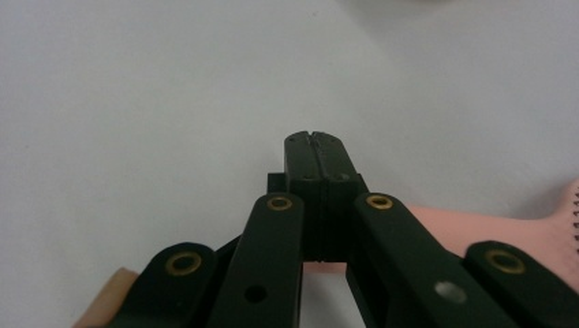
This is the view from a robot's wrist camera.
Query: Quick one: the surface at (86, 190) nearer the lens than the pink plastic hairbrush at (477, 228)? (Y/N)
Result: N
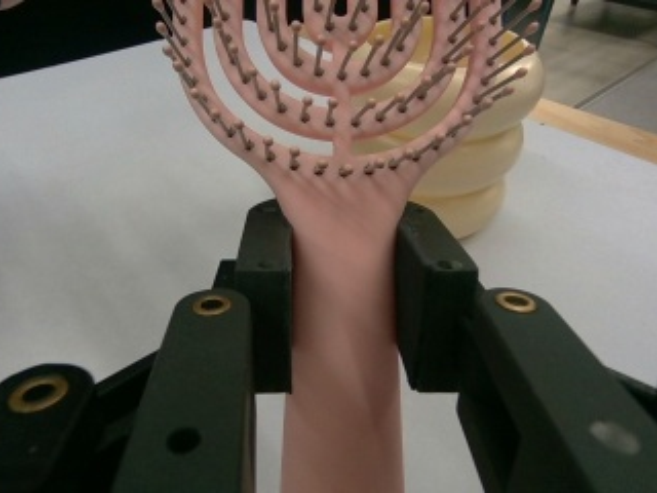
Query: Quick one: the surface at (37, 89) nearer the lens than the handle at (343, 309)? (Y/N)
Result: N
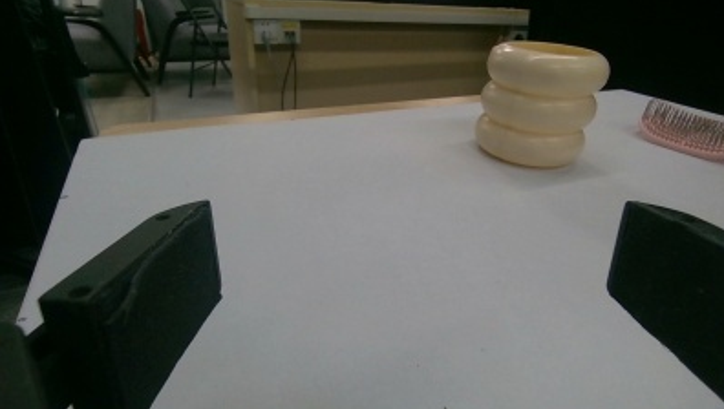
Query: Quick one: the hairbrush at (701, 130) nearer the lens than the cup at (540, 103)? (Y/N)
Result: N
